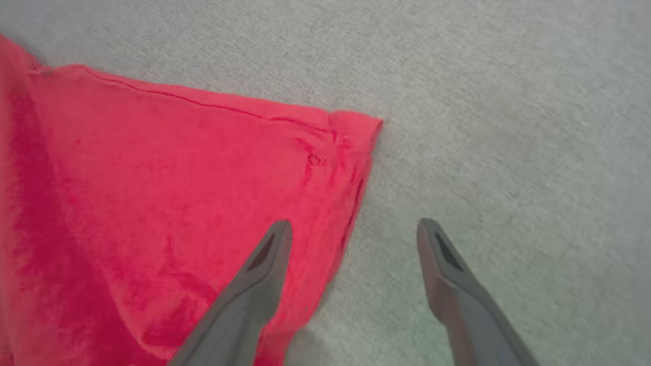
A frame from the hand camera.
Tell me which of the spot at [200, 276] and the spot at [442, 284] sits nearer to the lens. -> the spot at [442, 284]
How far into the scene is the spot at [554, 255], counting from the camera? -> 15.3 centimetres
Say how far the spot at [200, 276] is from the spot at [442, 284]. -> 13.1 centimetres
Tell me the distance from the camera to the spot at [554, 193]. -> 15.8 centimetres
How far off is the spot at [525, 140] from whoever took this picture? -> 16.4 centimetres
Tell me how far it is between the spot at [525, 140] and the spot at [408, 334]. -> 12.3 centimetres
